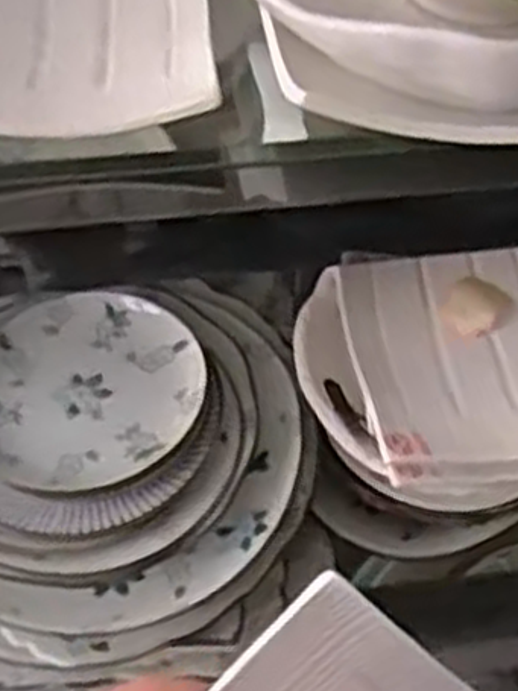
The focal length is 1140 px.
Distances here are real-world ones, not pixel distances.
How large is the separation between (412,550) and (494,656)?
4.48 inches

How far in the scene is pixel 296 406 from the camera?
2.493ft

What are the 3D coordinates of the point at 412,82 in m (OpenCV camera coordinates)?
(0.076, -0.130, 0.554)

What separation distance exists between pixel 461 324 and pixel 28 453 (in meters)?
0.278

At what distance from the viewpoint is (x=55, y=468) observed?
686 mm

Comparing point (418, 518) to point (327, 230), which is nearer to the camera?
point (327, 230)

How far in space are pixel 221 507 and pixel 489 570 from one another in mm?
264

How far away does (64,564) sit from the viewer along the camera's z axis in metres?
0.673

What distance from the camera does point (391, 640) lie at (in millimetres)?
399

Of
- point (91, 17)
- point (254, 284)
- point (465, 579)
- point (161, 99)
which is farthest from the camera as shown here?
point (254, 284)

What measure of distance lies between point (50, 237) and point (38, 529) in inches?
7.32

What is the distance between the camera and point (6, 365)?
2.406 feet

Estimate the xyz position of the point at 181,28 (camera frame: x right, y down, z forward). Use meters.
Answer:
(-0.043, -0.177, 0.629)

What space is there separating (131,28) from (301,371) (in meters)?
0.244

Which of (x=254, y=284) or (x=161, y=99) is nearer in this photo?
(x=161, y=99)

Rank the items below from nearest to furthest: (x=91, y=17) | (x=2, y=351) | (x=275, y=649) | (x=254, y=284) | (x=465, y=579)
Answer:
(x=275, y=649) < (x=91, y=17) < (x=2, y=351) < (x=465, y=579) < (x=254, y=284)

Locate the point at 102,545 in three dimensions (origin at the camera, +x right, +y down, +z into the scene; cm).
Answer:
(-9.0, 11.6, 67.6)

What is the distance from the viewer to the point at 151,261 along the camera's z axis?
604mm

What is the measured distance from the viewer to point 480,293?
2.380ft

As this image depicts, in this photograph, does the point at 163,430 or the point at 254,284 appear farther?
the point at 254,284

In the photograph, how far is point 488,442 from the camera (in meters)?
0.662

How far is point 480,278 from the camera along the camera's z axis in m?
0.731

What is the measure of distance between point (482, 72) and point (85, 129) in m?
0.205
